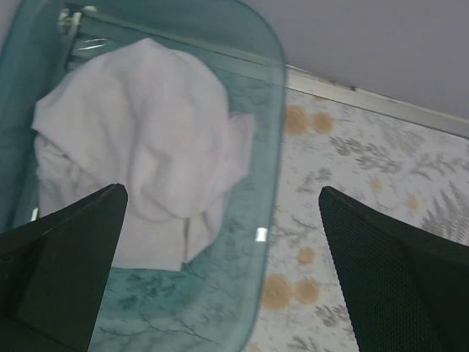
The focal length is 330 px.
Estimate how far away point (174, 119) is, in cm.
32.3
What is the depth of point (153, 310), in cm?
33.8
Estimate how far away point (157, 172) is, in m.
0.32
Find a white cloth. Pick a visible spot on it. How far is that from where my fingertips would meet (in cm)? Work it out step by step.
Where the fingertips would meet: pixel (220, 192), depth ~ 14.9 cm
White cloth: pixel (139, 120), depth ~ 32.5 cm
Ahead = object depth - fingertip depth = 32.5 - 14.9 = 17.6 cm
Right of the fingertips ~ -8.1 cm
Down from the fingertips ~ -5.0 cm
Straight-line distance = sqrt(ahead**2 + right**2 + down**2) = sqrt(17.6**2 + (-8.1)**2 + (-5.0)**2) = 20.0 cm
